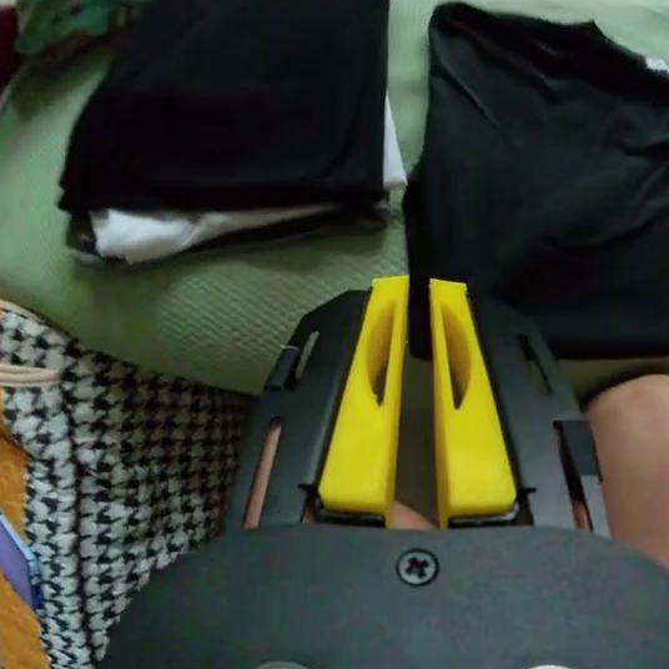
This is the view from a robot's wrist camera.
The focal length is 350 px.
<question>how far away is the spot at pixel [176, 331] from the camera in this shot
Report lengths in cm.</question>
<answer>38.7</answer>
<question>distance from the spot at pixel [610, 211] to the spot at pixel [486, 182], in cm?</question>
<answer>14.7</answer>
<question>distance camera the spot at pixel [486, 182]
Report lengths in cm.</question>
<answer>31.5</answer>
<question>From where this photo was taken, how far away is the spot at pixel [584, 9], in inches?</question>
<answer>12.2</answer>
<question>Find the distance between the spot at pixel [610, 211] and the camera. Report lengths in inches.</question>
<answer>11.0</answer>
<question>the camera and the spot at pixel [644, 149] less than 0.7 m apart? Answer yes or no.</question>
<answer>yes</answer>
